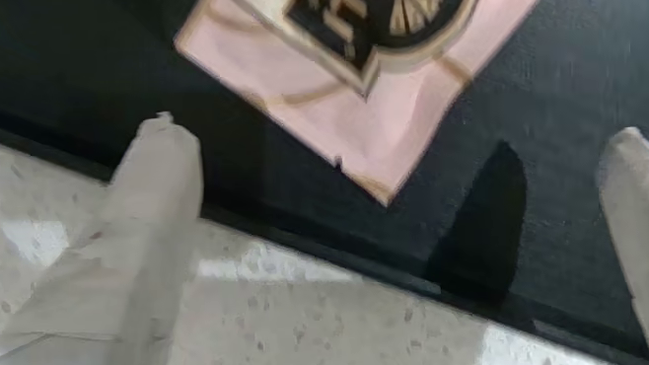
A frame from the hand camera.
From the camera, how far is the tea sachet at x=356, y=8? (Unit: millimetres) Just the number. 147
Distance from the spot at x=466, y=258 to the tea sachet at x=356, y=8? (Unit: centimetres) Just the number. 6.8
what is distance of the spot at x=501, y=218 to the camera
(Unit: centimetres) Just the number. 16.0
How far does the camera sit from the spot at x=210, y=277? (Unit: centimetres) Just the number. 17.6
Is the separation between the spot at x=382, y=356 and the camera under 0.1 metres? no
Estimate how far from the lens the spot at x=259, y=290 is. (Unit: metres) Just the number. 0.175
